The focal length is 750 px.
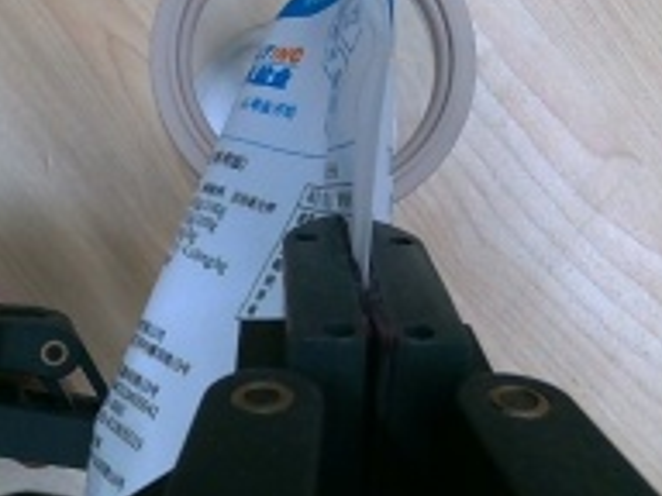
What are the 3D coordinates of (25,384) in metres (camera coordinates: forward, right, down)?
(0.151, -0.063, 0.028)

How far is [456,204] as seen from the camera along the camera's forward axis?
0.279m

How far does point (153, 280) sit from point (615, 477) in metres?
0.219

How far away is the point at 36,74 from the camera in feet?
0.854

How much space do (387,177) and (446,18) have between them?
0.088 metres

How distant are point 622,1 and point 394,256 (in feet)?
0.749

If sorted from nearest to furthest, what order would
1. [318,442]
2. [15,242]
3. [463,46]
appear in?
[318,442], [463,46], [15,242]

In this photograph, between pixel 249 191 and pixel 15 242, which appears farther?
pixel 15 242

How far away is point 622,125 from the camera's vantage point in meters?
0.287

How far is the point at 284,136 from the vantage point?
0.444ft

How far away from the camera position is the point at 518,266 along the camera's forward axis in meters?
0.282

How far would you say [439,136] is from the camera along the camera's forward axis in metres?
0.184

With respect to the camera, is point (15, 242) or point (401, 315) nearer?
point (401, 315)

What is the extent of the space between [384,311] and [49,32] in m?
0.220

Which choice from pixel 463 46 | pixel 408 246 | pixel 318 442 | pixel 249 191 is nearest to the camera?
pixel 318 442

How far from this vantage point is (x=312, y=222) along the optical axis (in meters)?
0.126

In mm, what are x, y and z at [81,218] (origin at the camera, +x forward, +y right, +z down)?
(262, -89, -10)

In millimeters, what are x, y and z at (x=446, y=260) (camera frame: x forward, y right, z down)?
(278, 42, 4)

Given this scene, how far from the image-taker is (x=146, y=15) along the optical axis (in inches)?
10.46

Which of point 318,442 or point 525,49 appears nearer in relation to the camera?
point 318,442

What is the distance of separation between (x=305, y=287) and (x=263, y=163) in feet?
0.158

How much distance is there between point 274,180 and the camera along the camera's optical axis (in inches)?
5.29

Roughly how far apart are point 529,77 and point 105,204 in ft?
0.533
